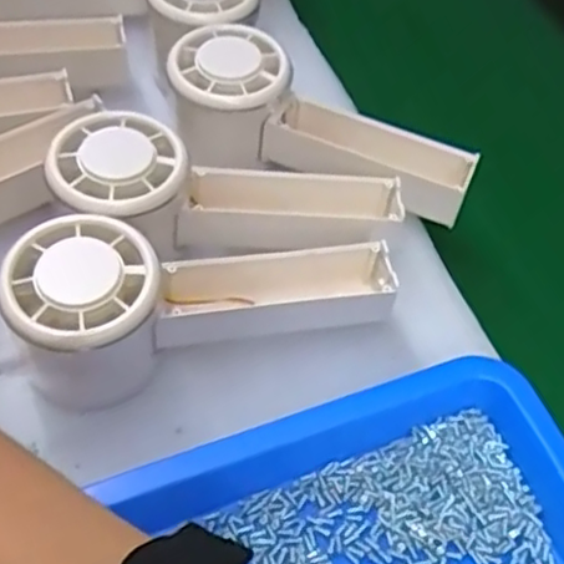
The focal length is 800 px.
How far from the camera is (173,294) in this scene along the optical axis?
327 mm

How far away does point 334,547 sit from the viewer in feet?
0.988

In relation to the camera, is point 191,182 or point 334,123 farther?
point 334,123

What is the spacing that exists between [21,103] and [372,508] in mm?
238

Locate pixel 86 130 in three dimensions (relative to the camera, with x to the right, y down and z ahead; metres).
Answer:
(-0.083, -0.064, 0.340)

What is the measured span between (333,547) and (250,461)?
0.144 ft

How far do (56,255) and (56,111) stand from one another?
10.2 centimetres

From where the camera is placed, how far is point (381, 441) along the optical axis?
1.060 ft

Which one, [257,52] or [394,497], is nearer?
[394,497]

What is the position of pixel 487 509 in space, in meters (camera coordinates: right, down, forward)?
(0.079, 0.088, 0.310)

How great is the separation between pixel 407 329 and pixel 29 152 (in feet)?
0.612

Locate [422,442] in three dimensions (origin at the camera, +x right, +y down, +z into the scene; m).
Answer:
(0.056, 0.064, 0.322)

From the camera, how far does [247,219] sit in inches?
13.87

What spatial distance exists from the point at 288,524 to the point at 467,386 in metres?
0.089

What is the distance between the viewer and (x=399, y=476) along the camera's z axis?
1.036 ft

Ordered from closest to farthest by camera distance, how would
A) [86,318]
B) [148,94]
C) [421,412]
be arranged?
[86,318]
[421,412]
[148,94]

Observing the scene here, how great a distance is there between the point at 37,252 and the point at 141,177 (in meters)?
0.051

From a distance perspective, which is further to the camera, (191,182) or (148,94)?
(148,94)

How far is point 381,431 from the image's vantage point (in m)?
0.321

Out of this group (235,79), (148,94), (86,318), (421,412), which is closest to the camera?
(86,318)

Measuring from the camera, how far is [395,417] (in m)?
0.320

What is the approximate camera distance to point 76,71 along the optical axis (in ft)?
1.323

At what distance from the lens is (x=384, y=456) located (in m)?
0.321
